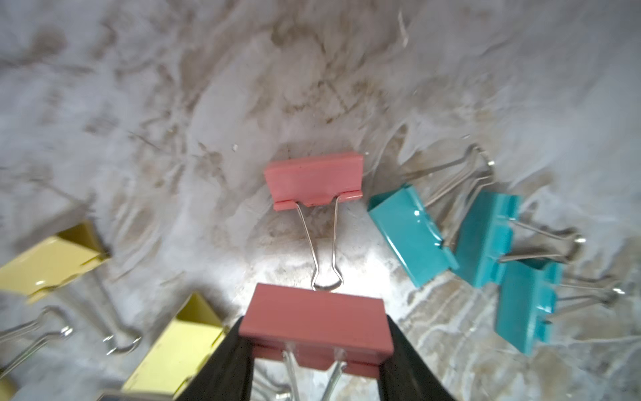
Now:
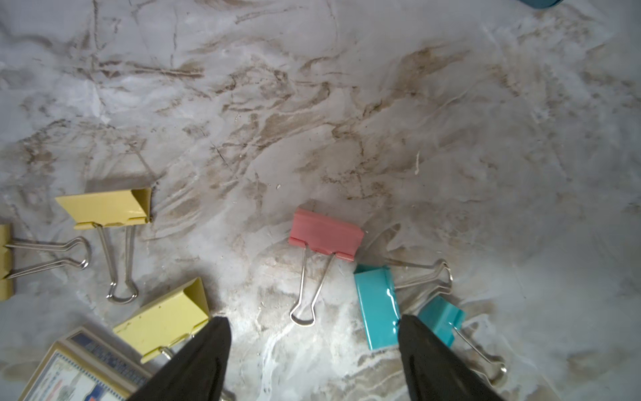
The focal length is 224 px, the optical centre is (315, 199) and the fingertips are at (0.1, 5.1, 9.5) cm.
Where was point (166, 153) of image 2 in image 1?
[81, 170]
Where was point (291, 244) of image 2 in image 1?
[280, 209]
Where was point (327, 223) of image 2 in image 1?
[312, 165]
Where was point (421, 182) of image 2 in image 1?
[416, 54]
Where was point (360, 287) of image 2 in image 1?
[381, 223]
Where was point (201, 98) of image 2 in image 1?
[82, 76]
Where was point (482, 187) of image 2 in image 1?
[502, 22]
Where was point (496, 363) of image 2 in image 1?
[569, 236]
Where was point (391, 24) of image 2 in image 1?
out of view
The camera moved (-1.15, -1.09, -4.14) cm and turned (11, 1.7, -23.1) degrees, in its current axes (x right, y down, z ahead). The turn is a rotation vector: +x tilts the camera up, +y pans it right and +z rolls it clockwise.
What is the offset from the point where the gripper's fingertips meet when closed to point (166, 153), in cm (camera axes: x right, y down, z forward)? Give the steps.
Same point in image 1: (81, 170)
Lens distortion: small
Corrected for the turn = (81, 170) rotated by (-11, -1.7, 23.1) degrees = (100, 122)
Shift in x = 100 - 166 = -66 px
Pixels from centre = 100 - 315 = -215 px
Depth = (focal length * move right - pixels from centre * move ahead) / shift = (224 * (-1.15) - (-215) * (-4.14)) / (-66) = (-257.6 - 890.1) / (-66) = -1147.7 / (-66) = 17.4 cm
Right of the camera ~ -11.6 cm
Down from the camera ~ -3.3 cm
Offset = (right, down, depth) - fingertips = (-11.6, -3.3, 17.4) - (0.1, 5.1, 9.5) = (-11.7, -8.4, 7.9) cm
Between the fingers? no
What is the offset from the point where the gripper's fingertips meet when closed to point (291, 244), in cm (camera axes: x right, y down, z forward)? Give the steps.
Same point in image 1: (280, 209)
Lens distortion: small
Corrected for the turn = (280, 209) rotated by (-11, -1.7, 23.1) degrees = (263, 235)
Shift in x = 263 - 291 = -28 px
Pixels from centre = 263 - 315 = -52 px
Depth = (focal length * move right - pixels from centre * move ahead) / shift = (224 * (-1.15) - (-52) * (-4.14)) / (-28) = (-257.6 - 215.28) / (-28) = -472.88 / (-28) = 16.9 cm
Right of the camera ~ -1.9 cm
Down from the camera ~ 3.2 cm
Offset = (right, down, depth) - fingertips = (-1.9, 3.2, 16.9) - (0.1, 5.1, 9.5) = (-2.0, -1.9, 7.4) cm
Between the fingers? no
